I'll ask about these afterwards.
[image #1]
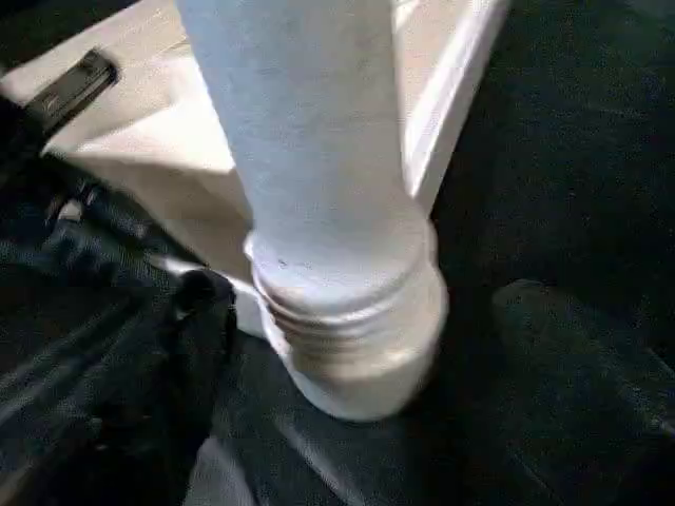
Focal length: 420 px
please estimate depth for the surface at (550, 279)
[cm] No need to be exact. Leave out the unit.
17
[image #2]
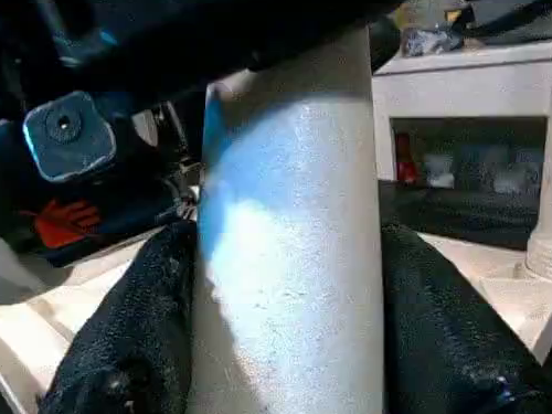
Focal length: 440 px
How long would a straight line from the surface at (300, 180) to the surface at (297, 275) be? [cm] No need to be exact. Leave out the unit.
2
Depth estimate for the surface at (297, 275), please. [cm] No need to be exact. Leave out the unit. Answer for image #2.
8
